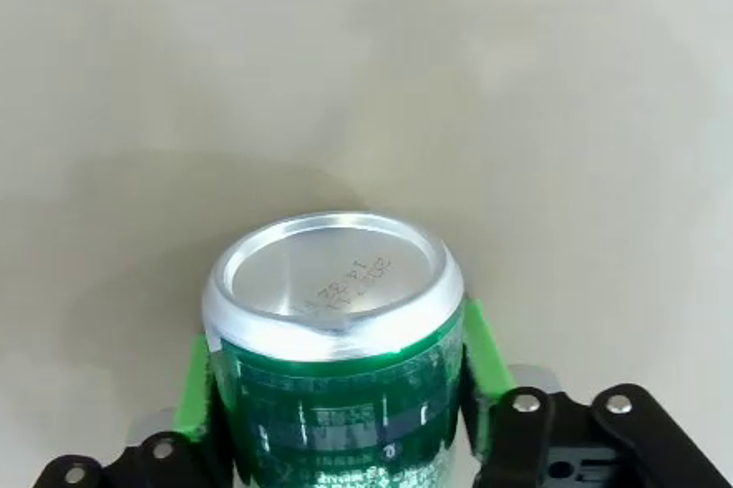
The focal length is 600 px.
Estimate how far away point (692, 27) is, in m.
0.118
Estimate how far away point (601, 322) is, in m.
0.149
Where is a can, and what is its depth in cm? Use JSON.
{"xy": [334, 306], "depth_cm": 10.7}
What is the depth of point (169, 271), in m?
0.147
